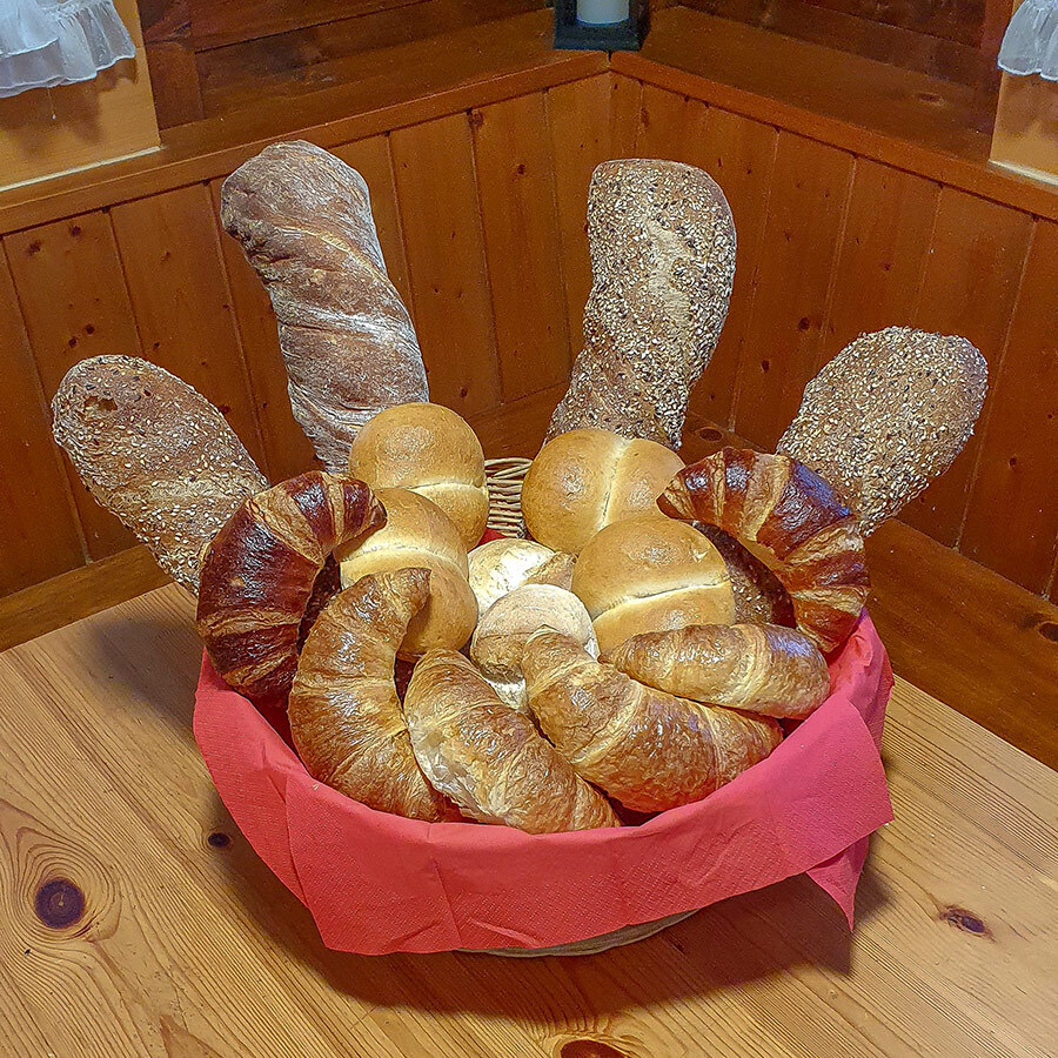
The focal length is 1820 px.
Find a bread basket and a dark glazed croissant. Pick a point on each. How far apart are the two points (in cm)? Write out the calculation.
Bread basket: at (556, 870), depth ≈ 89.7 cm
Dark glazed croissant: at (275, 576), depth ≈ 97.6 cm
Offset in the image plane ≈ 20.6 cm
Depth offset = 97.6 − 89.7 = 7.9 cm
Total distance = √(offset in the image plane² + depth offset²) = √(20.6² + 7.9²) = 22.1 cm
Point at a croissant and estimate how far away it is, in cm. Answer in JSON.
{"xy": [637, 728], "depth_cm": 91.4}
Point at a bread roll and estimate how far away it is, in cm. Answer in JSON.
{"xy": [325, 290], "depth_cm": 118.3}
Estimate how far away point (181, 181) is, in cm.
164.0
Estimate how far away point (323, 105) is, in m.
1.77
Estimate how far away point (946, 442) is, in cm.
107.9
